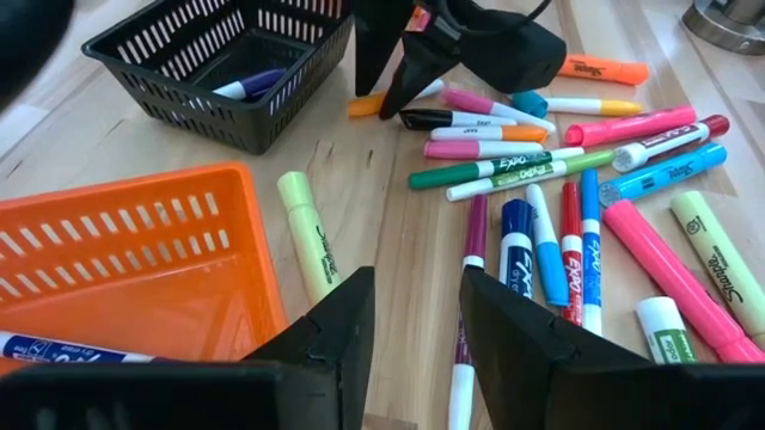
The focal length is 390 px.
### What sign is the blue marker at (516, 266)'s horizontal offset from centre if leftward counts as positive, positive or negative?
negative

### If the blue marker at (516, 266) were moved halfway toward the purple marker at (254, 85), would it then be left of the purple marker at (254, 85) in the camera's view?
no

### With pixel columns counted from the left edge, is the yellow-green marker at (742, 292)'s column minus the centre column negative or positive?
positive

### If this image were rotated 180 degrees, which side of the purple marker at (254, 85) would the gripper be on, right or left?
left

